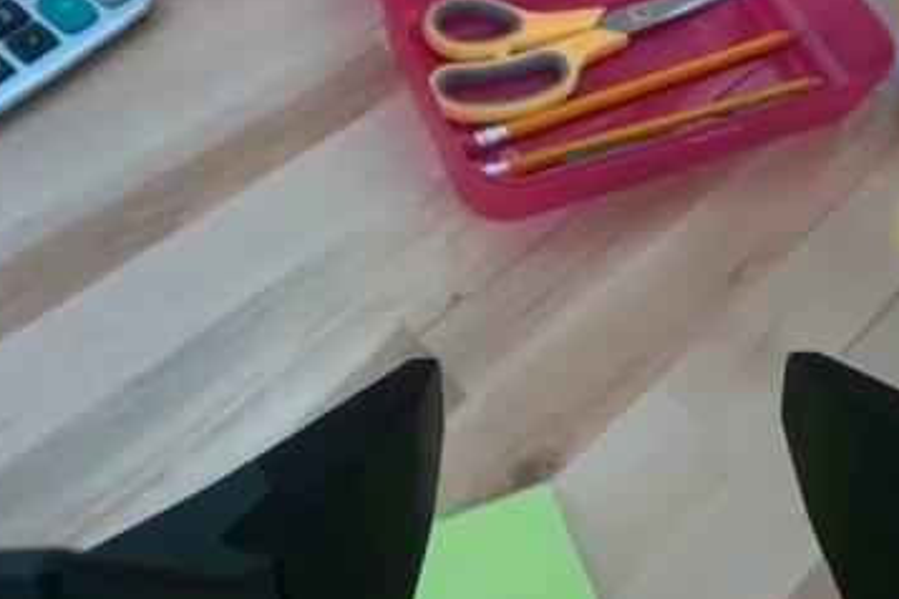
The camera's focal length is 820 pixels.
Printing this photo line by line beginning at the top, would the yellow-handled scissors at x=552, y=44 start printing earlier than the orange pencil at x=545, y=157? yes
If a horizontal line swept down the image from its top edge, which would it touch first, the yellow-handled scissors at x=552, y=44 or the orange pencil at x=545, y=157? the yellow-handled scissors
